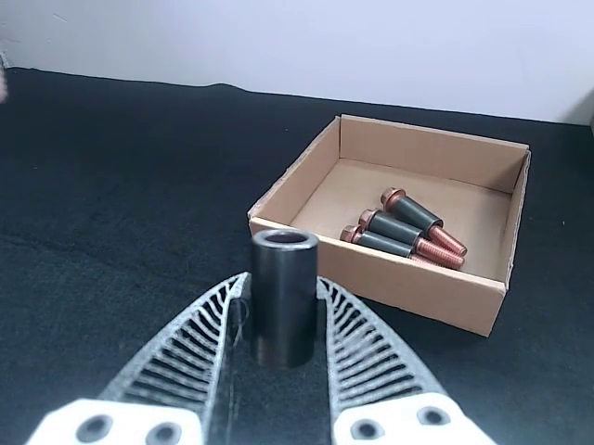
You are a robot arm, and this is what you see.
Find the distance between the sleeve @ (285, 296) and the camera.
Around 114 mm.
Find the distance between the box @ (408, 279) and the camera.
Around 249 mm.
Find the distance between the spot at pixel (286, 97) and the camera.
Around 549 mm.
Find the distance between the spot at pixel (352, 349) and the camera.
Around 99 mm.
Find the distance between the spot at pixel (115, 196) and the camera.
Around 402 mm.
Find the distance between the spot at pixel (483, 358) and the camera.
Around 243 mm.
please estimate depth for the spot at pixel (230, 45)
Around 535 mm.
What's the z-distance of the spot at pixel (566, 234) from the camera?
Around 316 mm.
